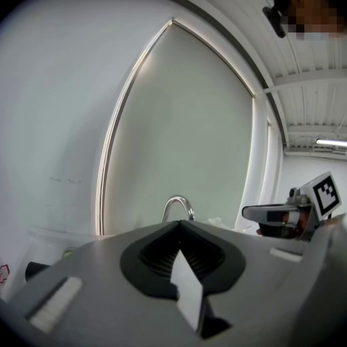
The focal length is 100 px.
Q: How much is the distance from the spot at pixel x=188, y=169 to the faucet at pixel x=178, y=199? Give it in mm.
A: 361
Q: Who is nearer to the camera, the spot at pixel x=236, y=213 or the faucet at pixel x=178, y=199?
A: faucet at pixel x=178, y=199
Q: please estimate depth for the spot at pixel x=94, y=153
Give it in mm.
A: 270
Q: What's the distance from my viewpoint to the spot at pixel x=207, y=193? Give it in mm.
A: 767
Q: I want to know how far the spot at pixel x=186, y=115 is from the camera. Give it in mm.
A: 585
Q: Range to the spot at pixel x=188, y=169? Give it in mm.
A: 638
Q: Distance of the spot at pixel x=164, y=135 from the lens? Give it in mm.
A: 529
